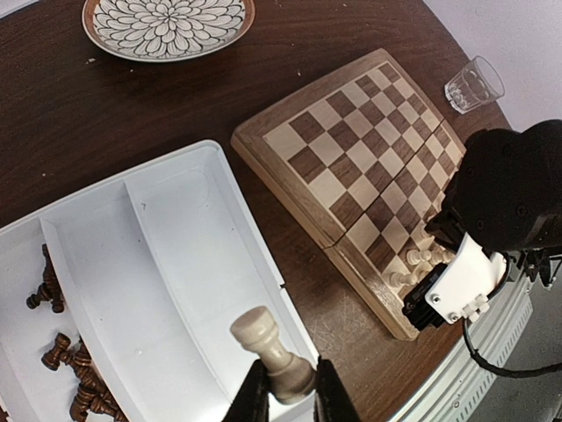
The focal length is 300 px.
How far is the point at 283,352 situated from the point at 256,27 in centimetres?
39.1

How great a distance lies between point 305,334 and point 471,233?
0.152 metres

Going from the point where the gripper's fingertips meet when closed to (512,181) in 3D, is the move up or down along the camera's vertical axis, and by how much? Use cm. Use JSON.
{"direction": "up", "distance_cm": 7.0}

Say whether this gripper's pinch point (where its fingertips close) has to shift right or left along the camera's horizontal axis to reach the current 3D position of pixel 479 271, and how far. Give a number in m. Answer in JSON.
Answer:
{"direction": "right", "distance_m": 0.141}

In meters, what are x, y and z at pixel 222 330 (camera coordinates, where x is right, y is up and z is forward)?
(-0.058, -0.096, 0.241)

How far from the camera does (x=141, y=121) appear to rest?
259mm

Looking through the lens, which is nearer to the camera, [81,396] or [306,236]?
[81,396]

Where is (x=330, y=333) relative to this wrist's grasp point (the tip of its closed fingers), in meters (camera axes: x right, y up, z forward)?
(0.040, -0.061, 0.185)

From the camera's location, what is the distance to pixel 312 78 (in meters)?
0.345

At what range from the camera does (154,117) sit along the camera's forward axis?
0.264m

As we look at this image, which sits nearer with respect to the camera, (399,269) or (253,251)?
(253,251)

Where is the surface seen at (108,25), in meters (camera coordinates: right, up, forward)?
(-0.209, 0.224, 0.248)

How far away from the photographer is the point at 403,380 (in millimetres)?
295

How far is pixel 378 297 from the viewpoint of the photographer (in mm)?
278

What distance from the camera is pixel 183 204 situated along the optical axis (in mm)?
254

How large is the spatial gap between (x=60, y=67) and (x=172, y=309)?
29.4cm

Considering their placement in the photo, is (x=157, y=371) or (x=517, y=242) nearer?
(x=517, y=242)

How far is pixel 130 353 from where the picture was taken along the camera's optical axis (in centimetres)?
20.8

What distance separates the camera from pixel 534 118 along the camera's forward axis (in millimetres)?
519

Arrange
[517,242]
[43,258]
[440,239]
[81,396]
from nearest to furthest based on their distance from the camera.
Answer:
[517,242] < [81,396] < [43,258] < [440,239]

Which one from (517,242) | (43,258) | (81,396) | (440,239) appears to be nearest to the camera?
(517,242)

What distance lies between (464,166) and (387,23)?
1.561 ft

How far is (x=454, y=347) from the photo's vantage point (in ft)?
1.093

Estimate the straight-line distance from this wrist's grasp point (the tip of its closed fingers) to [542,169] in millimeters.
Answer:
125

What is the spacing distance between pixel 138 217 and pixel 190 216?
0.053 m

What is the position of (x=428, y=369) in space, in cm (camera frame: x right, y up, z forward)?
(17.4, -18.8, 31.0)

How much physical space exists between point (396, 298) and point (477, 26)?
0.707 meters
